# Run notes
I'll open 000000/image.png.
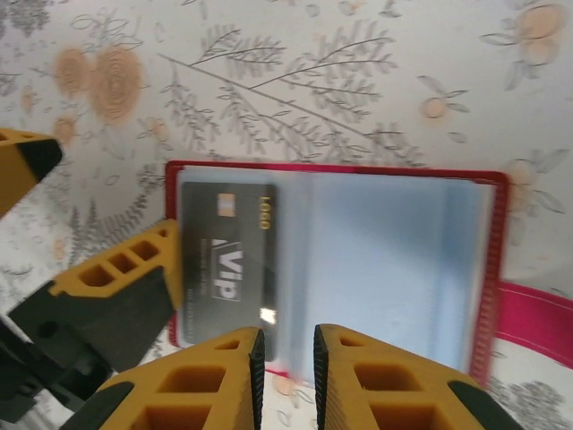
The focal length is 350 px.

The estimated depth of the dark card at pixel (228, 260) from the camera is 176 mm.
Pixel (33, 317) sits 115 mm from the camera.
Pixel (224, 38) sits 176 mm from the camera.
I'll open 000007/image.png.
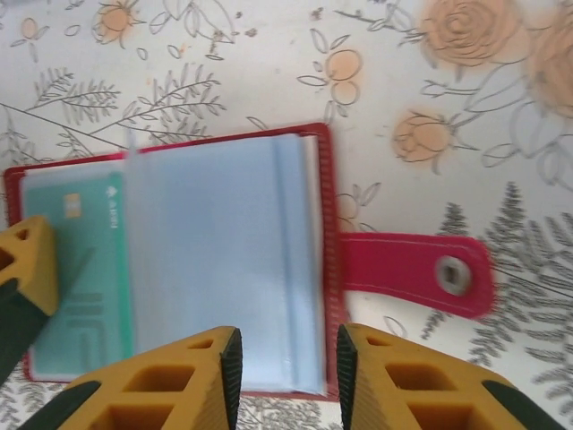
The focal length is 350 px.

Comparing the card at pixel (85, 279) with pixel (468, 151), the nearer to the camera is pixel (468, 151).
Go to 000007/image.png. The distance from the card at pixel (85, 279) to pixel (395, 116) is 147 mm.
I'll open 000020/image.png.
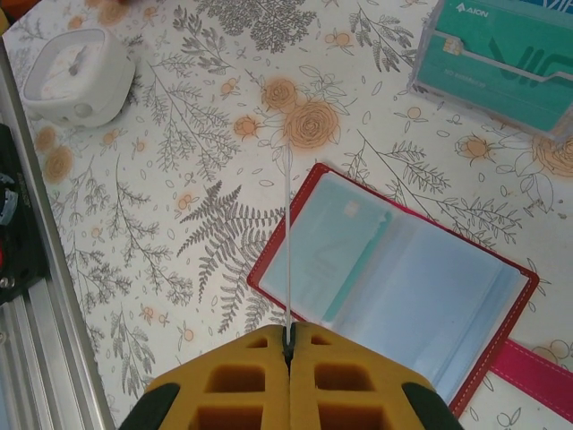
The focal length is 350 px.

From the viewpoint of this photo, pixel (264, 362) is 71 mm away.
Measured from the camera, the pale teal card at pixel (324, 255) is 245 mm away.
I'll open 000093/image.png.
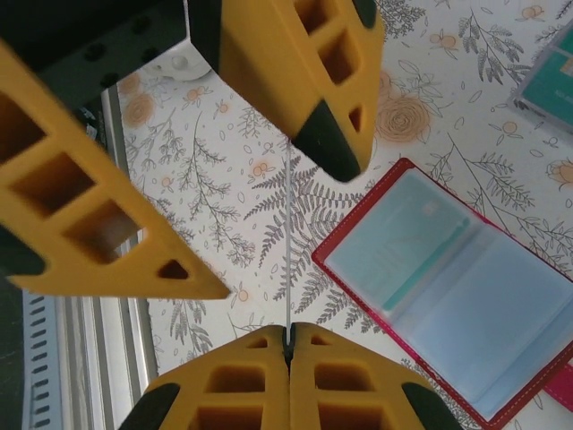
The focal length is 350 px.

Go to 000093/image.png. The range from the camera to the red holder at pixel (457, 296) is 230 mm.
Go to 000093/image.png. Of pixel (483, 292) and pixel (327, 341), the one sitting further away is pixel (483, 292).
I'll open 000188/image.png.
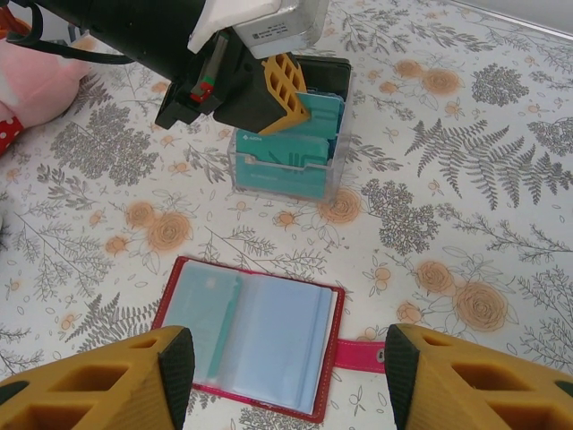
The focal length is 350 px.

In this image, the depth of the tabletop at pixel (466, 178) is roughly 338 mm.
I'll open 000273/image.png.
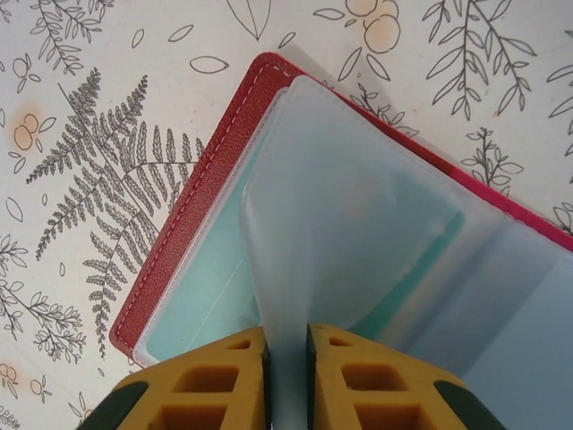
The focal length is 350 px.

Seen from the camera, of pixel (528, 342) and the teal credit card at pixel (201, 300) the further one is the teal credit card at pixel (201, 300).
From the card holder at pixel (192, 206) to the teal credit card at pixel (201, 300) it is 30 mm.
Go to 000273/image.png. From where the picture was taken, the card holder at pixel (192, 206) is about 110 mm away.
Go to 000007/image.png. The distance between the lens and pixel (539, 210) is 115 mm.
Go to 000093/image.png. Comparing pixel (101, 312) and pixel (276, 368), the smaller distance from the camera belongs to pixel (276, 368).
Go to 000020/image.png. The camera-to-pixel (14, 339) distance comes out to 324 mm.
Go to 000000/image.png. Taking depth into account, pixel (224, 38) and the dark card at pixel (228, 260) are 111 mm apart.
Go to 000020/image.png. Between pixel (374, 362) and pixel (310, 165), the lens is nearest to pixel (374, 362).
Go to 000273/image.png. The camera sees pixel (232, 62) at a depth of 103 mm.
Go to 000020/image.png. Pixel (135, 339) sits 285 mm from the camera.
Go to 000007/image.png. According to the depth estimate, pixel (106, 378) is 65 mm from the camera.
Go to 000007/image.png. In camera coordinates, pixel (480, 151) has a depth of 119 mm.
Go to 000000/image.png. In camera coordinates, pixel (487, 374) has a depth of 137 mm.
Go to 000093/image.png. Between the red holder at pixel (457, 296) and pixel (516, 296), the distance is 34 mm.
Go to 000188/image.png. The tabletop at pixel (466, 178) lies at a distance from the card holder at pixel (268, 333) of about 235 mm.
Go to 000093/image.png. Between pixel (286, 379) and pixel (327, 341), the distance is 17 mm.
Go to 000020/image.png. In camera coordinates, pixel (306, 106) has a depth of 285 mm.
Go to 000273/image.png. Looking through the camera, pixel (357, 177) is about 93 mm away.
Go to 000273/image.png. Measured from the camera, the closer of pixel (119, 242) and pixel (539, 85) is pixel (539, 85).
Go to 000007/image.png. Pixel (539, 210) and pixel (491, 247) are 19 mm apart.
